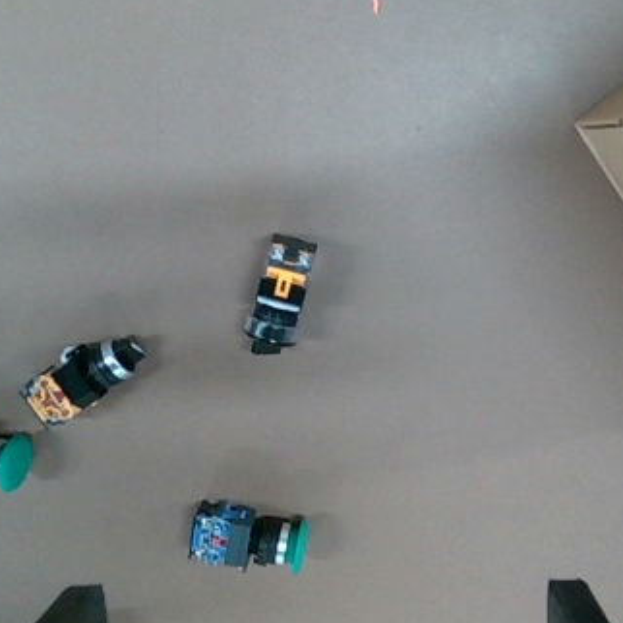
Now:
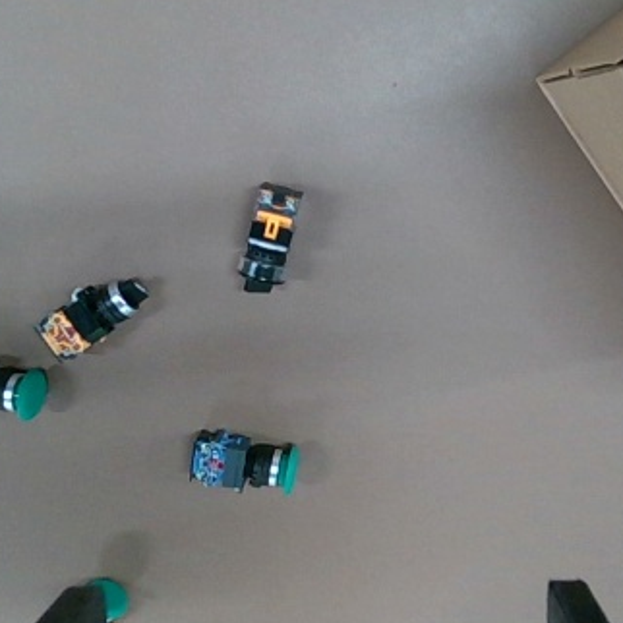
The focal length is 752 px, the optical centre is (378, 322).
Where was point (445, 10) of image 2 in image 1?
[477, 48]
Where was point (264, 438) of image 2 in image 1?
[270, 509]
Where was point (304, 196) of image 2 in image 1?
[319, 249]
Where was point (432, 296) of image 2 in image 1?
[457, 358]
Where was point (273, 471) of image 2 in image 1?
[281, 548]
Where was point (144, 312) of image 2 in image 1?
[141, 373]
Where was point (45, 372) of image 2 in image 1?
[31, 437]
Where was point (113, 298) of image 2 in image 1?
[106, 360]
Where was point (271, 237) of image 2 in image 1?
[282, 295]
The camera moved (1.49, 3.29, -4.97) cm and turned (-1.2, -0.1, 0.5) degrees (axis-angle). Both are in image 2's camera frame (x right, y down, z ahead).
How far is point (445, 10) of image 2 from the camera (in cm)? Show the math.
Match in image 1: (477, 48)
Lens distortion: small
Corrected for the turn = (477, 48) rotated by (1.2, 0.1, -0.5) degrees = (477, 29)
Disparity in x = 477 − 445 = 32 px
Pixels from centre = 477 − 378 = 99 px
Depth = (focal length × move right − pixels from centre × move ahead) ÷ disparity = (752 × 1.49 − 99 × (-4.97)) ÷ 32 = (1120.48 − (-492.03)) ÷ 32 = 1612.51 ÷ 32 = 50.4 cm
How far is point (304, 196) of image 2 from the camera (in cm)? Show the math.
Match in image 1: (319, 249)
Lens distortion: small
Corrected for the turn = (319, 249) rotated by (1.2, 0.1, -0.5) degrees = (319, 234)
Disparity in y = 234 − 196 = 38 px
Pixels from centre = 234 − 322 = -88 px
Depth = (focal length × move down − pixels from centre × move ahead) ÷ disparity = (752 × 3.29 − (-88) × (-4.97)) ÷ 38 = (2474.08 − 437.36) ÷ 38 = 2036.72 ÷ 38 = 53.6 cm
